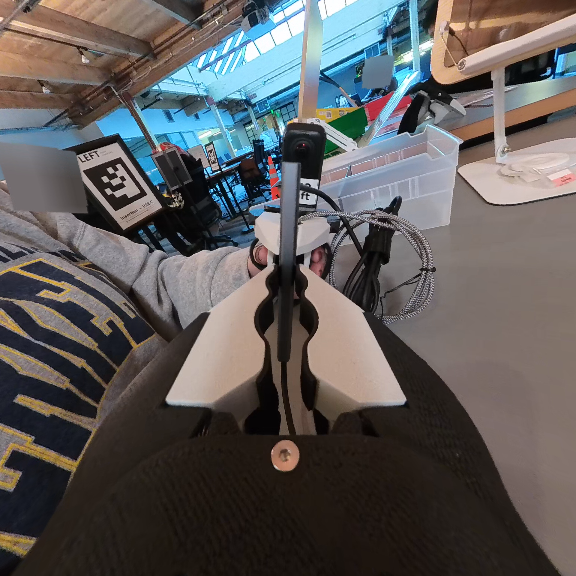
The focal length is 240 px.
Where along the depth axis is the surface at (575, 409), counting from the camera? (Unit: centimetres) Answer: Close to 13.4 centimetres.
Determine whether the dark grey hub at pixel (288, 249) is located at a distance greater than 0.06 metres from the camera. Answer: yes
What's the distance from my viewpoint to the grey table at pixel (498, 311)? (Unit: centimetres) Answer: Estimated at 19.9 centimetres.
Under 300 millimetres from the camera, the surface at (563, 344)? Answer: yes
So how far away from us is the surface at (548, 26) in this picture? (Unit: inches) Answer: About 10.7 inches from the camera.
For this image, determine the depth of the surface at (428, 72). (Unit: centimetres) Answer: Its depth is about 465.3 centimetres.
